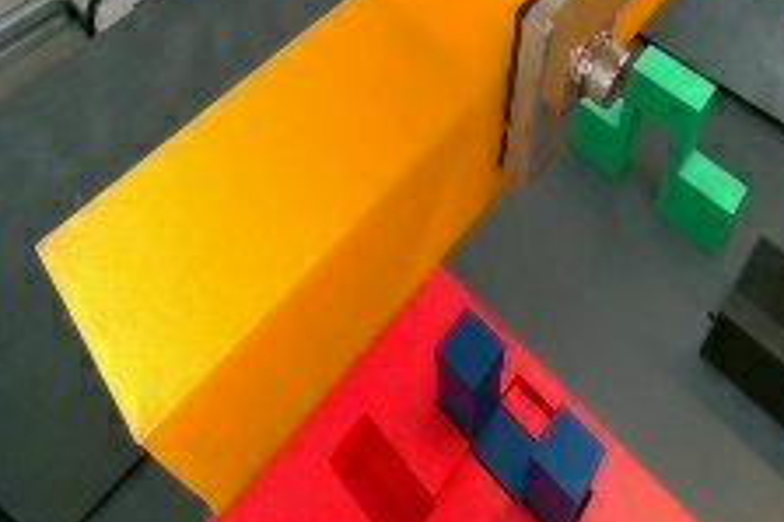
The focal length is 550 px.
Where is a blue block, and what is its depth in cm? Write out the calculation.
Location: (565, 467)
Opposite edges: (542, 519), (580, 425)
Size in the image = sqrt((580 - 542)^2 + (519 - 425)^2) = 101 px
True size ≈ 5.3 cm
Distance from the camera = focal length * true size / size in the image = 550 * 5.3 / 101 = 28.9 cm
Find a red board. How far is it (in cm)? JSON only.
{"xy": [386, 495], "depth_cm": 37.5}
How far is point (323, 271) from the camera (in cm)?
10.6
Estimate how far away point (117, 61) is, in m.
0.398
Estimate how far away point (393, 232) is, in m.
0.121
